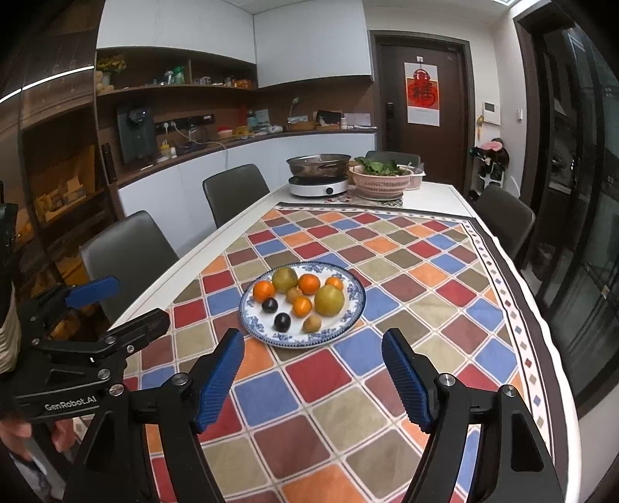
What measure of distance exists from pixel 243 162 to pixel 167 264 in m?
1.032

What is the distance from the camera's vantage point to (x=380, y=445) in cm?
20.3

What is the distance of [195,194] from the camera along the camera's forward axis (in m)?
1.187

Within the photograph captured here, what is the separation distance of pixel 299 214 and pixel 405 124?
6.398 feet

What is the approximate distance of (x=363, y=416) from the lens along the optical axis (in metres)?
0.237

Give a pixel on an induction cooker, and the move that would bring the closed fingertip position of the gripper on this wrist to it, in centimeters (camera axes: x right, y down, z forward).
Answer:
(313, 189), offset (0.1, -32.8, 74.0)

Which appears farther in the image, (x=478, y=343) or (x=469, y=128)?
(x=469, y=128)

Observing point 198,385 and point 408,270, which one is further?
point 408,270

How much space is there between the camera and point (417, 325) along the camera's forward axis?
34.8cm

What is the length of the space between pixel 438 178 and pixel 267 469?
261.3 centimetres

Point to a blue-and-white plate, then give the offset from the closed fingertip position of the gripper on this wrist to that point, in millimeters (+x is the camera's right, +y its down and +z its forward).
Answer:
(353,309), offset (65, 33, 250)

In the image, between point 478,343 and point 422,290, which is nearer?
point 478,343

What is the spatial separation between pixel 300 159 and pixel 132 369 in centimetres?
99.1

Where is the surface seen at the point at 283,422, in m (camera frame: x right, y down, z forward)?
(-0.035, 0.185, 0.239)

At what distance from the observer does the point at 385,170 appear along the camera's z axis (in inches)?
34.75

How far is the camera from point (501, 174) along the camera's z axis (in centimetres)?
148.0

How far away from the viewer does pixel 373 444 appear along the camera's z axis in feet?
0.675

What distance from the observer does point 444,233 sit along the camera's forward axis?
0.602 metres

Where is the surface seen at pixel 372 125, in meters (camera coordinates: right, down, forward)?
(0.544, -1.295, 1.870)
